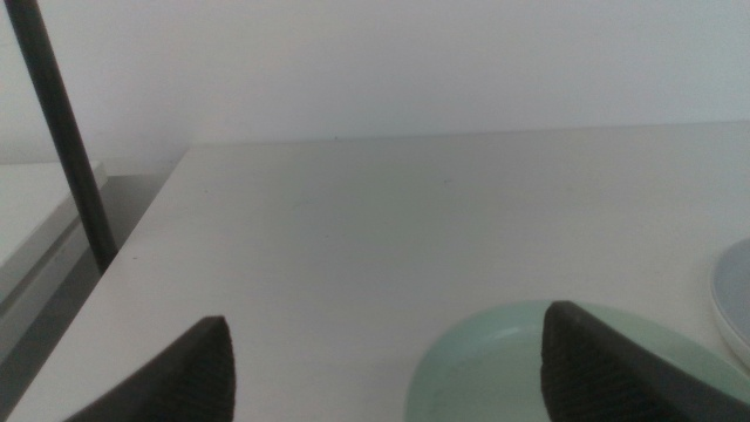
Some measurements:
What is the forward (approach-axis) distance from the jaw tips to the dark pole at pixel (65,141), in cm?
Roughly 27.0cm.
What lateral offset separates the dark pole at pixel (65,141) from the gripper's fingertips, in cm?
Should be 22.2cm left.
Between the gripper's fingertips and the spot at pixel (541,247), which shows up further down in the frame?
In the frame, the gripper's fingertips appear further down.
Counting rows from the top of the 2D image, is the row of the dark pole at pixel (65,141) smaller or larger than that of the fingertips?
The row number is smaller for the dark pole at pixel (65,141).
